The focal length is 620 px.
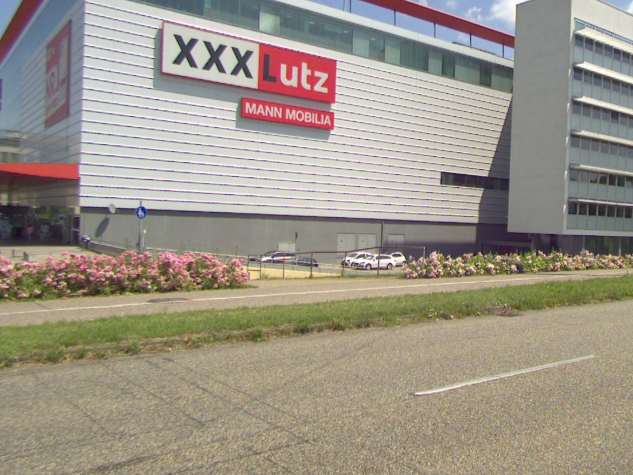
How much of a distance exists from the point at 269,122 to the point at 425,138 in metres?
20.3

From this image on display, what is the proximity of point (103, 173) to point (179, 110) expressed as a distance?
8546mm

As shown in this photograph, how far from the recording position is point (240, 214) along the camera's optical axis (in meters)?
61.1

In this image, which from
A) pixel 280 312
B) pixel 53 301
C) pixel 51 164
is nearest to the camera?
pixel 280 312

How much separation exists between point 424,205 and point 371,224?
7.96m

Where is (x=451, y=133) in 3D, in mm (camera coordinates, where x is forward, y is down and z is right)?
(74797, -12354, 16671)

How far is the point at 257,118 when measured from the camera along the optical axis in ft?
201

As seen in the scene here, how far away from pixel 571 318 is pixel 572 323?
1.84ft

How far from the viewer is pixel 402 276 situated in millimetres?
17282

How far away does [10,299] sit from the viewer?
11992mm

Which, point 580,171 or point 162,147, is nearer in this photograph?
point 162,147

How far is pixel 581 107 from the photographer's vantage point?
61.8 metres

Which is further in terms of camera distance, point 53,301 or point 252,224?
point 252,224

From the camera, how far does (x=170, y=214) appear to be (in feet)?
189

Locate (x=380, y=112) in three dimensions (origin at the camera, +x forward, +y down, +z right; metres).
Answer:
(69.01, -13.47, 7.21)

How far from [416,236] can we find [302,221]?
15.4 metres

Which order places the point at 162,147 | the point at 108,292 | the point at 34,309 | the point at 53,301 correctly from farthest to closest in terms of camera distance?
1. the point at 162,147
2. the point at 108,292
3. the point at 53,301
4. the point at 34,309

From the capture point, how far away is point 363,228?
6873cm

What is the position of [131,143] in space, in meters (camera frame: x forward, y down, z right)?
(55.57, -7.81, -15.61)

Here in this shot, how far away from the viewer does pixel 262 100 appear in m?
61.2

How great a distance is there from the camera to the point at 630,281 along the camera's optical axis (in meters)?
15.0

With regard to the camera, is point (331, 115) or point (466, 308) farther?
point (331, 115)

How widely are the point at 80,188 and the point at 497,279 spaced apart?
44.7 m
